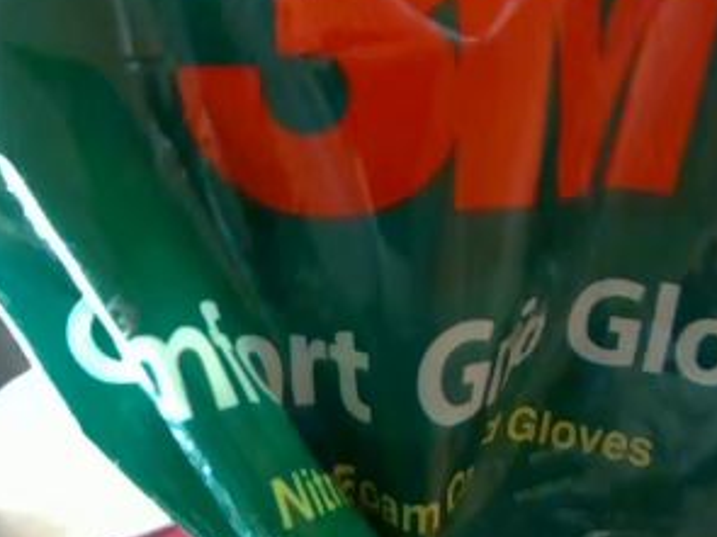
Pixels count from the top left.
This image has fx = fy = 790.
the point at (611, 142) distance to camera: 0.077 metres.
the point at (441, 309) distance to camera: 0.075 metres.
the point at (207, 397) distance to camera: 0.068 metres.
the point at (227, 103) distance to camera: 0.073 metres.
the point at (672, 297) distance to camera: 0.084 metres.
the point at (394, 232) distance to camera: 0.074 metres.
